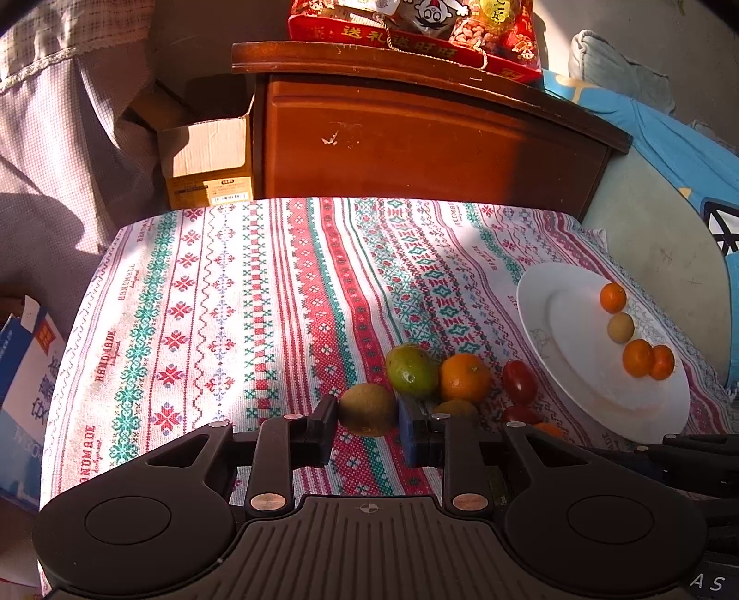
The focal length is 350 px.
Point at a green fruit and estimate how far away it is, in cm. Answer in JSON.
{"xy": [411, 369], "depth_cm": 18.7}
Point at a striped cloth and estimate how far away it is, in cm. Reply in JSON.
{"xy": [239, 313], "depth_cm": 22.2}
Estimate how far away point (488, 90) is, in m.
0.269
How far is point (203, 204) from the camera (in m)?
0.443
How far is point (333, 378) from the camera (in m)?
0.199
